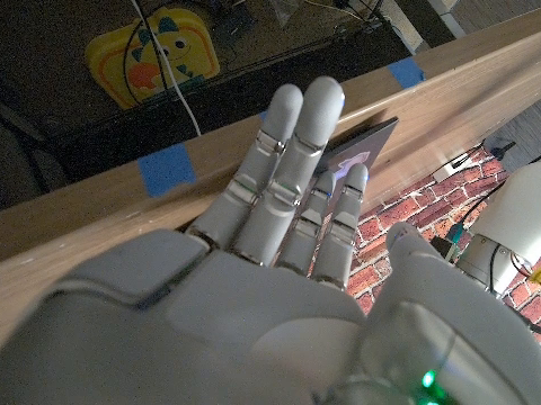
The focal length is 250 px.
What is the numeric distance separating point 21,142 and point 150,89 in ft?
1.219

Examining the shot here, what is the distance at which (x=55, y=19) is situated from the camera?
0.769 meters

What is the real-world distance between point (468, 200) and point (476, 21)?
115.5cm

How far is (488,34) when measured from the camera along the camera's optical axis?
0.180m

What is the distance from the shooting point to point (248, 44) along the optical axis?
96.6cm

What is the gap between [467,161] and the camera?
3.369ft

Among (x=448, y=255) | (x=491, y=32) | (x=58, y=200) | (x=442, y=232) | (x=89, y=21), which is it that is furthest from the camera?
(x=442, y=232)

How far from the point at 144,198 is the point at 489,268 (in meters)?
0.348

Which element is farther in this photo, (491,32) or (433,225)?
(433,225)

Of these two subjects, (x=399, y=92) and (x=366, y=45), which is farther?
(x=366, y=45)

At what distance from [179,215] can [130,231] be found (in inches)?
0.97

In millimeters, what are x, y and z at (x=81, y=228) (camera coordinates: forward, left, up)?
(121, 80, -11)

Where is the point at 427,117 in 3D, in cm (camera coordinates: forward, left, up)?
(22.5, -15.2, 7.6)

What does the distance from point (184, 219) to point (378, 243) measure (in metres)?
0.868

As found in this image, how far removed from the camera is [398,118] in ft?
0.613

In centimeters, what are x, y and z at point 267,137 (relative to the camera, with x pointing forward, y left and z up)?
(11.4, 0.0, 2.7)

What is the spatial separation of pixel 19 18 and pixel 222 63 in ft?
1.668

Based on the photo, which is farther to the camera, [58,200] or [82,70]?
[82,70]

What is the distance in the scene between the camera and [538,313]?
81.7cm

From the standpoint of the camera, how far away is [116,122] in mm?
969

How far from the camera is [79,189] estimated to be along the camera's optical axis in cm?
12.6

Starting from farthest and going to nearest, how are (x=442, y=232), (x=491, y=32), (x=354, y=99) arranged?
(x=442, y=232) > (x=491, y=32) > (x=354, y=99)

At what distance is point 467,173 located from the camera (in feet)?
3.298
